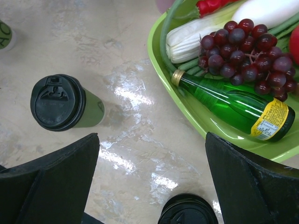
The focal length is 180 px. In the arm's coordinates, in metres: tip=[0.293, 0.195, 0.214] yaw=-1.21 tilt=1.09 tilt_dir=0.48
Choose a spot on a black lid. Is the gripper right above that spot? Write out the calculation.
Black lid: pixel (189, 212)
Spot straight below the gripper: (176, 145)
Error right in the picture: about 0.022 m
Error up in the picture: about -0.103 m
Picture right, in the arm's axes = (cos(yaw), sin(yaw)) = (cos(-1.21), sin(-1.21)) = (0.353, -0.936)
Picture up, in the arm's axes = (-sin(yaw), cos(yaw)) = (0.936, 0.353)
Move = error right * picture right + error up * picture up = 0.022 * (0.353, -0.936) + (-0.103) * (0.936, 0.353) = (-0.089, -0.057) m
Goal = tip + move = (0.293, 0.195) + (-0.089, -0.057) = (0.204, 0.138) m
Length of the move = sqrt((-0.089)^2 + (-0.057)^2) = 0.106 m
Lined up (within 0.02 m)? 0.106 >= 0.02, so no
